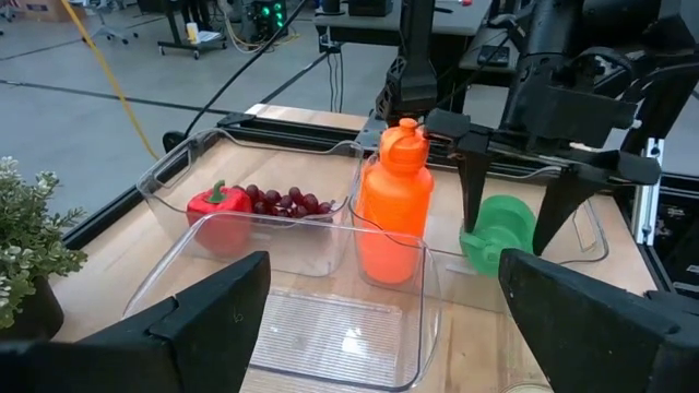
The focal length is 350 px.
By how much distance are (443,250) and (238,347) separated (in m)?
0.419

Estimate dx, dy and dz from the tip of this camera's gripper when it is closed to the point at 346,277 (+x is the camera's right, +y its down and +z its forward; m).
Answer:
(-0.017, 0.077, 0.326)

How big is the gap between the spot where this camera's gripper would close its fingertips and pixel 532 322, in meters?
0.043

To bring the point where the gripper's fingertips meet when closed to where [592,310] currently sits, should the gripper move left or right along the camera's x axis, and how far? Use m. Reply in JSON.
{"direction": "right", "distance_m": 0.038}

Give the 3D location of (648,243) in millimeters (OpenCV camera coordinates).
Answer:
(406, 60, 481)

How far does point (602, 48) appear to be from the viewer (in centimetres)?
23.6

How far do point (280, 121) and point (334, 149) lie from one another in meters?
0.162

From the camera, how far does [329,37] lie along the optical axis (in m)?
1.078

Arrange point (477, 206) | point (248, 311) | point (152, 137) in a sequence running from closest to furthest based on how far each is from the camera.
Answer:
point (248, 311) < point (477, 206) < point (152, 137)

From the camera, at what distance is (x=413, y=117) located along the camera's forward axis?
2.015 ft

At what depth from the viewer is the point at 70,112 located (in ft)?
9.795

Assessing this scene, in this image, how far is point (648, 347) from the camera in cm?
5.9

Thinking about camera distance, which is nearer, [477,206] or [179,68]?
[477,206]

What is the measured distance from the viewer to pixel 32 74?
3.730 m

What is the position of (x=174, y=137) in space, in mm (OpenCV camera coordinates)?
(-338, -120, 668)

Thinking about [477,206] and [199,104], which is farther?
[199,104]

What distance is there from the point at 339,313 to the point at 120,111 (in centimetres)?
338.2

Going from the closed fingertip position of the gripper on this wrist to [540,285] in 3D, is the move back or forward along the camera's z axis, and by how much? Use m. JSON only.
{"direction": "back", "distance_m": 0.023}

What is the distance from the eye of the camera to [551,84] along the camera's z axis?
0.871ft

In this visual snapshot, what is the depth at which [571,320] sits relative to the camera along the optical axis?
76 mm

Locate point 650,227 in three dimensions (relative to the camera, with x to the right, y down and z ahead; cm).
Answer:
(41.4, 3.8, 48.6)

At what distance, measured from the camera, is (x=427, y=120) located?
300 millimetres

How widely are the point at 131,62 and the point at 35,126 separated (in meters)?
1.638

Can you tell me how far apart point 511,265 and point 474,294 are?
0.340m

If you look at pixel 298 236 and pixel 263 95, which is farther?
pixel 263 95

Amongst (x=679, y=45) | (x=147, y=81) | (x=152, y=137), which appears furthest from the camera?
(x=147, y=81)

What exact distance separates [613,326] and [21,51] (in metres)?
5.930
